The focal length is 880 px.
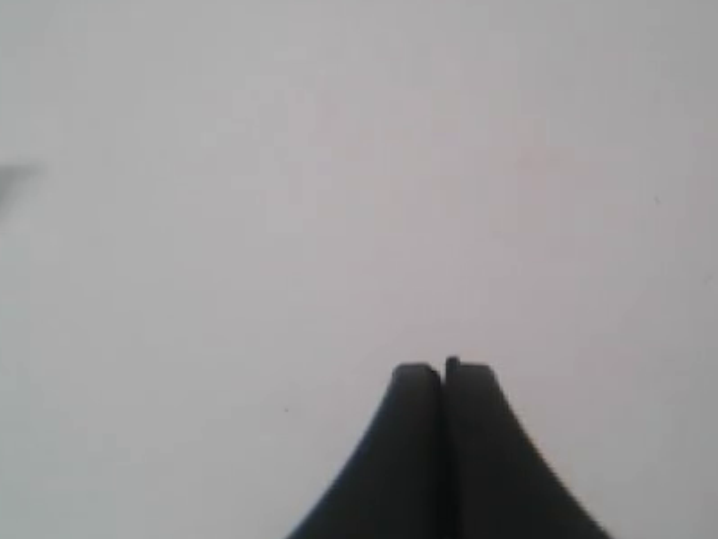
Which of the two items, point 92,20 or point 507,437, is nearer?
point 507,437

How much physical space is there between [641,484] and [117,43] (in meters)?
0.386

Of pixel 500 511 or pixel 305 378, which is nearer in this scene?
pixel 500 511

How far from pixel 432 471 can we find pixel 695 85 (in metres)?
0.436

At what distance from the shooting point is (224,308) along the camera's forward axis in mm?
416

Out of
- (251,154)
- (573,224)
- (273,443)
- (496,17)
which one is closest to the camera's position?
(273,443)

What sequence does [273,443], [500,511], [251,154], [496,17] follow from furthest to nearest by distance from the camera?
1. [496,17]
2. [251,154]
3. [273,443]
4. [500,511]

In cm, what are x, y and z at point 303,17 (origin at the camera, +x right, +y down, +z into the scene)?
(-3.4, -15.6, 53.7)

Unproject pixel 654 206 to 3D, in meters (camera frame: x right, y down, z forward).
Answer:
(0.146, -0.031, 0.425)

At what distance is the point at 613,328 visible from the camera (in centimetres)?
38.8

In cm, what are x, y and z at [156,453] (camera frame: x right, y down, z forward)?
(-8.2, 7.4, 37.8)

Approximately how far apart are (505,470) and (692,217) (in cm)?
36.3

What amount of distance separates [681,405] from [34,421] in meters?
0.270

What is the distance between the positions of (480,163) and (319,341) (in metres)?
0.129

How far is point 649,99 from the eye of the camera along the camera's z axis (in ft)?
1.533

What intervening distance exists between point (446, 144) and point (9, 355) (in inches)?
9.11

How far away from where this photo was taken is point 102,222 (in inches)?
17.86

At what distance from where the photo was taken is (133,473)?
1.227ft

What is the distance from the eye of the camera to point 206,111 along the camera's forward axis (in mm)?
494

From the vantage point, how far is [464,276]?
0.412m

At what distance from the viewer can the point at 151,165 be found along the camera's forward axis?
47.4 cm

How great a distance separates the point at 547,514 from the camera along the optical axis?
81 millimetres

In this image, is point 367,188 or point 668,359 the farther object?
point 367,188
